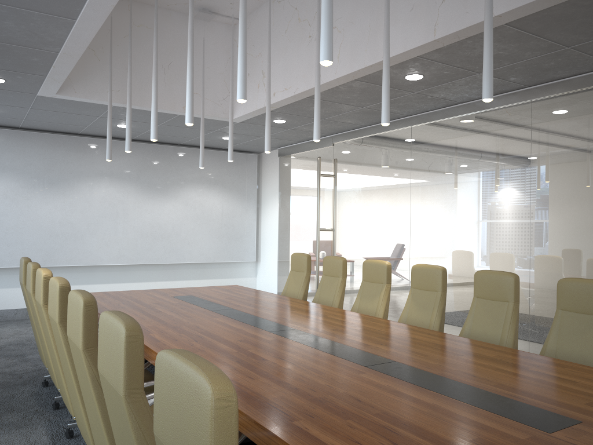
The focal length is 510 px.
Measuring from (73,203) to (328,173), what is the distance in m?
4.88

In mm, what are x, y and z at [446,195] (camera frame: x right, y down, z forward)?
(2128, -383, 7300)

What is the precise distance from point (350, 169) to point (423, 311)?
14.4ft

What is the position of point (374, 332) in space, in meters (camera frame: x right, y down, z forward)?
(0.65, 0.92, 4.28)

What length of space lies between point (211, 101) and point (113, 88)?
4.84 ft

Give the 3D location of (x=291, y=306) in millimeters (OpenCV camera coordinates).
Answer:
(-54, 923, 5628)

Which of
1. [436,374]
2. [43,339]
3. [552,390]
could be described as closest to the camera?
[552,390]

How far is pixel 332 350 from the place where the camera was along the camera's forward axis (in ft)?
12.0

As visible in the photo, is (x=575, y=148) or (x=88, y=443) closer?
(x=88, y=443)

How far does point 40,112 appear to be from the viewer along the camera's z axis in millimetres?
8040

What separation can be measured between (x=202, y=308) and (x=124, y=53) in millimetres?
4108

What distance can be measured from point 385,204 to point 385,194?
0.15 metres

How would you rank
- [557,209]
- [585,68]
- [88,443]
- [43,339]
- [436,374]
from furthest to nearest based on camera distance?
[557,209] → [585,68] → [43,339] → [88,443] → [436,374]

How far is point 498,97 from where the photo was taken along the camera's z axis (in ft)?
21.5

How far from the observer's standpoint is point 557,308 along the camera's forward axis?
407cm

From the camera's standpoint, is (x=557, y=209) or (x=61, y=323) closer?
(x=61, y=323)

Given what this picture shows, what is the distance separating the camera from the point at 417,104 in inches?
280

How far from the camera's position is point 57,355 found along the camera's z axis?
3.89 meters

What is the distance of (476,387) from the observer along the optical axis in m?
2.84

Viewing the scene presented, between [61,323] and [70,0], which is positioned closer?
[61,323]

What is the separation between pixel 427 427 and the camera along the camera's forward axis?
225 centimetres

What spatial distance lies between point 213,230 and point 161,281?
61.0 inches

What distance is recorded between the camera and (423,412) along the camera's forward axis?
7.99ft
